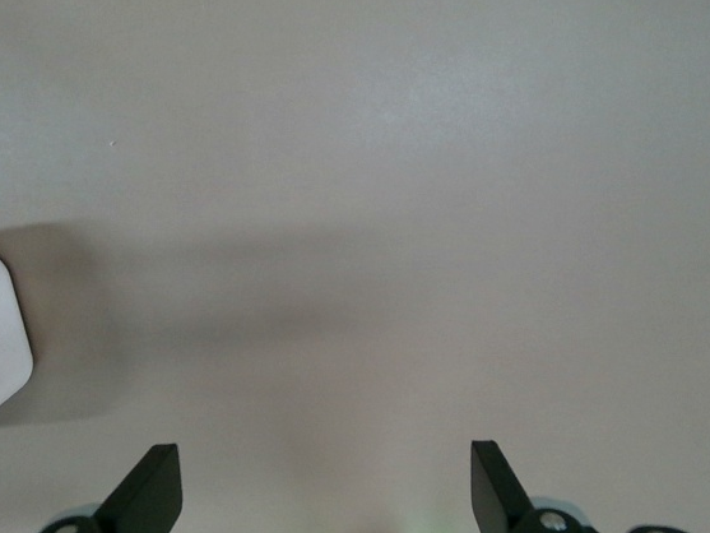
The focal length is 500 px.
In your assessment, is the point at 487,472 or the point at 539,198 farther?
the point at 539,198

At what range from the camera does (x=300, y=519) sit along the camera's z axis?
0.70 m

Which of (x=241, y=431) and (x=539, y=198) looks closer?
(x=539, y=198)

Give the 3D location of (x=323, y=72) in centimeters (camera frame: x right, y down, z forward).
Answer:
(-3.6, -22.2, 56.6)

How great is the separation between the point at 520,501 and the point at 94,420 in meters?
0.70

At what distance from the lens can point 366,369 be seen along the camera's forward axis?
2.120 ft

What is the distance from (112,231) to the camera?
613 millimetres

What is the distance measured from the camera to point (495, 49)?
0.56 meters

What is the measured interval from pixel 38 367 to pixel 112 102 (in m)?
0.36

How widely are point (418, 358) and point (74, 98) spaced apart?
52.4 centimetres

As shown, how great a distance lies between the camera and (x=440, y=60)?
0.56 meters

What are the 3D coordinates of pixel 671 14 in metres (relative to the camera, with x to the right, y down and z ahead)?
(0.351, -0.280, 0.544)

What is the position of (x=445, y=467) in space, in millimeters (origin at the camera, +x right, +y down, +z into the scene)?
(125, 278, 676)

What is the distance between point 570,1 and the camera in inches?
21.38

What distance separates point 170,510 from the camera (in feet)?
0.46

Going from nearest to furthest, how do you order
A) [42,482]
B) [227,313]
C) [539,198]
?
[539,198]
[227,313]
[42,482]

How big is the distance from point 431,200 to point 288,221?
0.574 feet

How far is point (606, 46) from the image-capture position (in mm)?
552

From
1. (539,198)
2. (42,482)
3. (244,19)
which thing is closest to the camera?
(244,19)

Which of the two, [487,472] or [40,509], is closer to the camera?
[487,472]

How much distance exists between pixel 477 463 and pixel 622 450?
64.9 centimetres

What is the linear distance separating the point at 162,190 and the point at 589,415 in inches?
24.55

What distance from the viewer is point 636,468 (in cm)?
66.9
